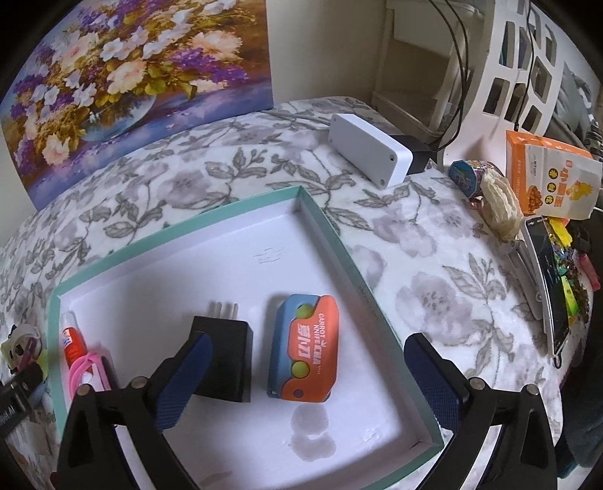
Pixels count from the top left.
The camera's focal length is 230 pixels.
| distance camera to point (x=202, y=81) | 25.5 centimeters |
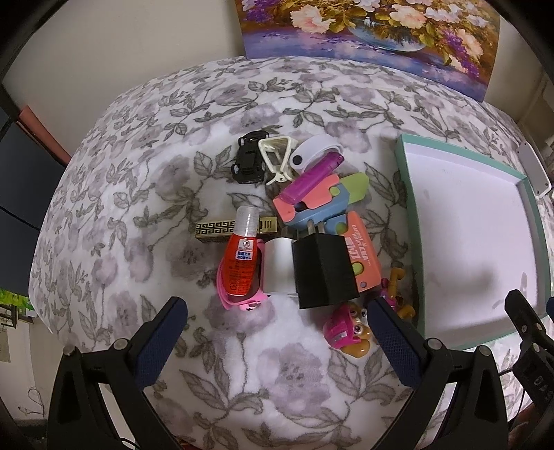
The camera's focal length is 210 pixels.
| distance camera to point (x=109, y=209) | 25.2 centimeters |
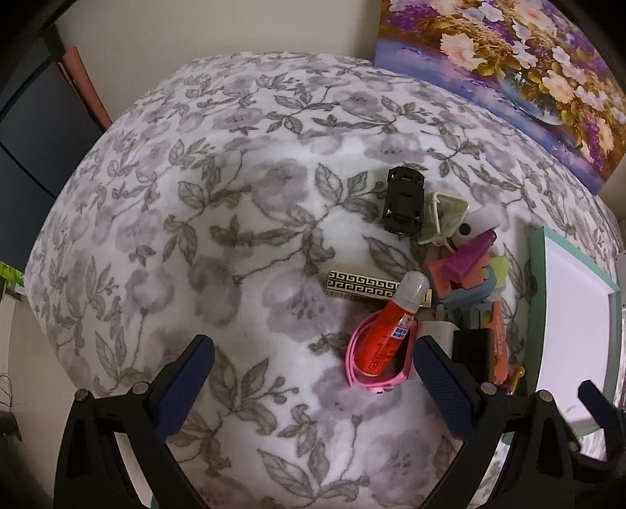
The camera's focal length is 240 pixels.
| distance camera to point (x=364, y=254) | 19.4 centimeters |
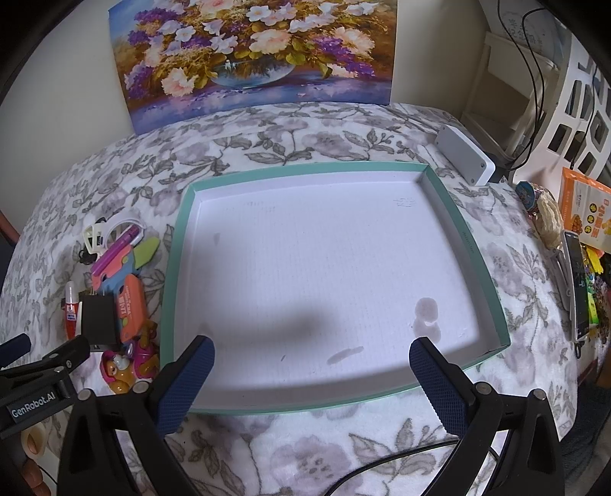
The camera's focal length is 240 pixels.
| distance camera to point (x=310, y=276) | 20.7 centimeters |
